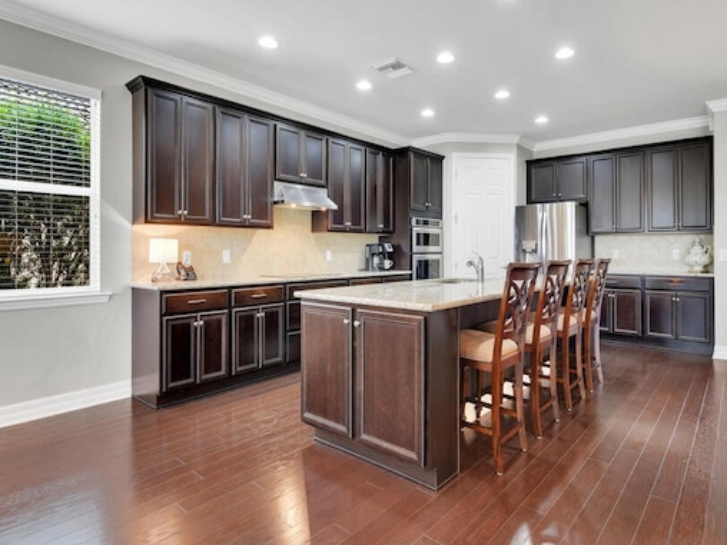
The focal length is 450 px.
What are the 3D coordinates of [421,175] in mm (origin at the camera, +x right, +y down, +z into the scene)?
(806, -1342, 6096)

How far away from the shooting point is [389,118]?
5.70m

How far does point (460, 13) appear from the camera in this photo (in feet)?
9.91

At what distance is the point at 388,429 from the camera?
2.49 meters

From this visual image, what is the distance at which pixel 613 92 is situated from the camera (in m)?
4.45

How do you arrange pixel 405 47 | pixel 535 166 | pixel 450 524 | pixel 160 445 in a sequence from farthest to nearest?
pixel 535 166 > pixel 405 47 > pixel 160 445 > pixel 450 524

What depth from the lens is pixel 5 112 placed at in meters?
3.32

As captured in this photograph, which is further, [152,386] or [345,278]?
[345,278]

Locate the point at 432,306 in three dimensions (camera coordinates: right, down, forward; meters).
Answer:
(0.35, 0.17, 2.25)

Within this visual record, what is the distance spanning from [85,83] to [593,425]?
4.54m

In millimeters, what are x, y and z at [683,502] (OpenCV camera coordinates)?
(1530, 1097, 2116)

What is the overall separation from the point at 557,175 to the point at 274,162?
4.14 metres

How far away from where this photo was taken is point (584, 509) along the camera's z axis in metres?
2.11

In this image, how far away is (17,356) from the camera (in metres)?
3.43

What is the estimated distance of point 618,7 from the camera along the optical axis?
2.85 m

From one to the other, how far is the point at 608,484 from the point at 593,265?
6.18 feet

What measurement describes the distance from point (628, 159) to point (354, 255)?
385 centimetres

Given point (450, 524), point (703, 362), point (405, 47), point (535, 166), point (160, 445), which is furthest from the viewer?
point (535, 166)

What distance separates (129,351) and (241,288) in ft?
3.33

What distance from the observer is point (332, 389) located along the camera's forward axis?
2785mm

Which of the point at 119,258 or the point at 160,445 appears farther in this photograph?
the point at 119,258

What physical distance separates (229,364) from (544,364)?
2856 mm

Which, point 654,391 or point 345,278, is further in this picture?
point 345,278
